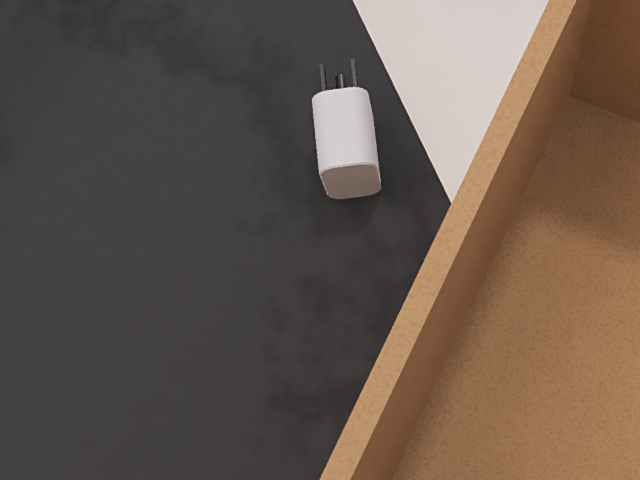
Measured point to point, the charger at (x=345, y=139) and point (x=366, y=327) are 7.6 cm apart.
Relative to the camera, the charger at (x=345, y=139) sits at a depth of 40.1 cm.
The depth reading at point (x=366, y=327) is 41.9 cm.
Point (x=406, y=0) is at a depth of 45.8 cm.
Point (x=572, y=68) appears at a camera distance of 39.5 cm.
